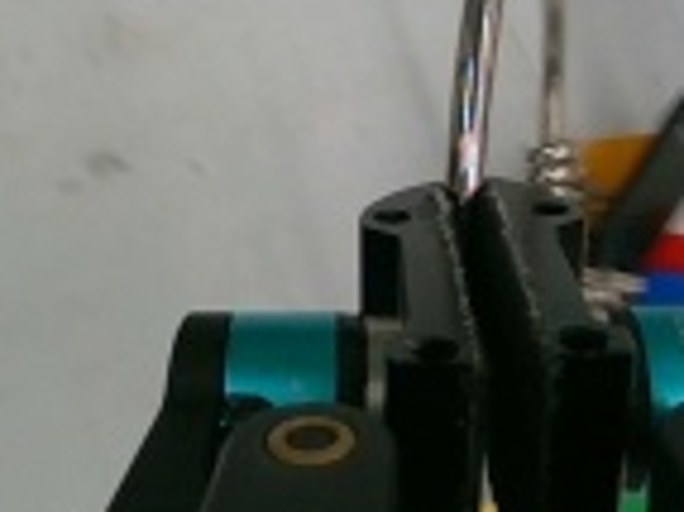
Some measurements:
does the spot at <117, 294> exceed 46 cm in distance from the camera Nope
What's the distance to the spot at <222, 490> from the camera position? About 6.5 cm
Tell me how far into the scene the spot at <557, 509> sits, measured from the camera. About 8.4 cm
Distance of the spot at <365, 504> from the lens? About 6.3 cm
